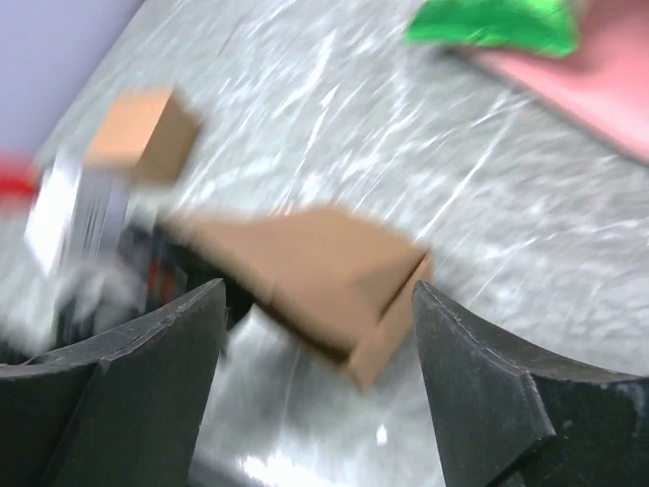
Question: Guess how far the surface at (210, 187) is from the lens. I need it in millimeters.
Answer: 490

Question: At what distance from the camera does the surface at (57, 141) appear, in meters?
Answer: 0.649

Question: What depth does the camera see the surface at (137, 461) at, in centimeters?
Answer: 8.5

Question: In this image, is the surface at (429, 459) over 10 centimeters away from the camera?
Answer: Yes

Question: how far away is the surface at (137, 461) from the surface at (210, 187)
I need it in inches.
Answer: 17.1

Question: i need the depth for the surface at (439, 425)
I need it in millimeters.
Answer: 114

